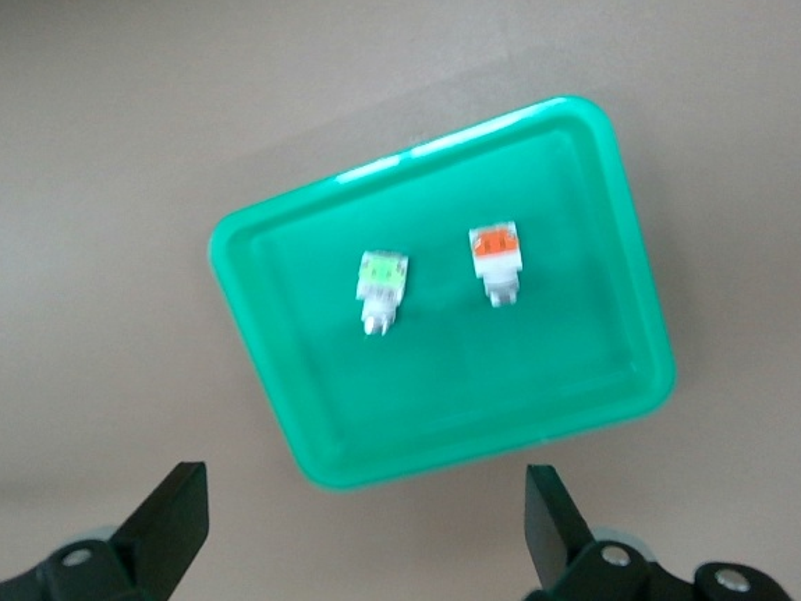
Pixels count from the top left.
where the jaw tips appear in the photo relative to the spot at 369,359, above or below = Below.
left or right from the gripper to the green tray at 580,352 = Right.
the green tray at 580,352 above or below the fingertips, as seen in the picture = Above.
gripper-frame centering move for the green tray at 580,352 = 16.1 cm to the right, then 3.1 cm down.
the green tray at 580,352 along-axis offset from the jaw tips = 29.3 cm.
